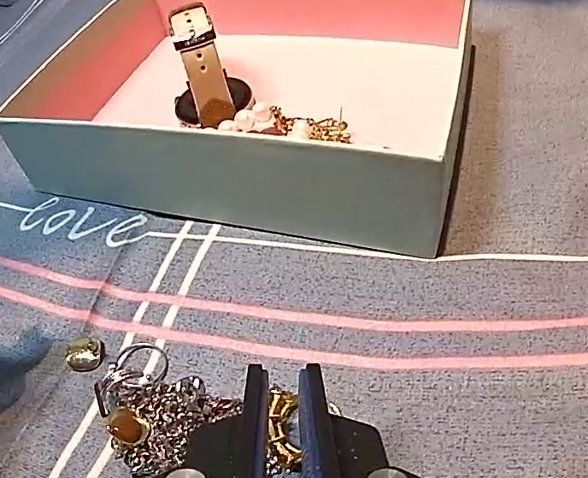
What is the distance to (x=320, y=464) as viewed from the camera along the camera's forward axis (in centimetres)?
8.4

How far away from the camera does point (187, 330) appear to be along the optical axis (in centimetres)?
18.0

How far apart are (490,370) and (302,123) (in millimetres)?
137

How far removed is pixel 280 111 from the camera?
23.2 centimetres

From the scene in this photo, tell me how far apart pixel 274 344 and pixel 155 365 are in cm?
4.2

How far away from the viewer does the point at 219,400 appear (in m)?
0.16

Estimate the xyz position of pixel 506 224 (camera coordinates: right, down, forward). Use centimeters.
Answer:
(7.8, -0.5, 18.2)

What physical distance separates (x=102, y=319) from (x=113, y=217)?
5.3 cm

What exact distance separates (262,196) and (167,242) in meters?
0.05

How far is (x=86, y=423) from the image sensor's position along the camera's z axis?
0.16 metres

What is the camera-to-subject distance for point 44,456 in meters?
0.15

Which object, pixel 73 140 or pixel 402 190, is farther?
pixel 73 140

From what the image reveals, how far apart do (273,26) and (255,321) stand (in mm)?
193

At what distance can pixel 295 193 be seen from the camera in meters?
0.18

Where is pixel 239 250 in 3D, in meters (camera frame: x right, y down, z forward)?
(-0.021, 0.005, 0.200)

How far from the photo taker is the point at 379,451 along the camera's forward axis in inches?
3.63

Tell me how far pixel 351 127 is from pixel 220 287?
9.7cm

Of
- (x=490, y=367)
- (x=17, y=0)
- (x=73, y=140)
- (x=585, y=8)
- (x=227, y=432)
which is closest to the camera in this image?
(x=227, y=432)

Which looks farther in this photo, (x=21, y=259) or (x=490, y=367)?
(x=21, y=259)

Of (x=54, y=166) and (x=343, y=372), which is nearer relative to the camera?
(x=343, y=372)

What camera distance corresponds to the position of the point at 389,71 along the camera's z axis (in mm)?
260

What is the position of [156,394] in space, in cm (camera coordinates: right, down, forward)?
(-4.5, 5.1, 16.4)

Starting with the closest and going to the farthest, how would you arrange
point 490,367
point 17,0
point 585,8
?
point 490,367
point 585,8
point 17,0
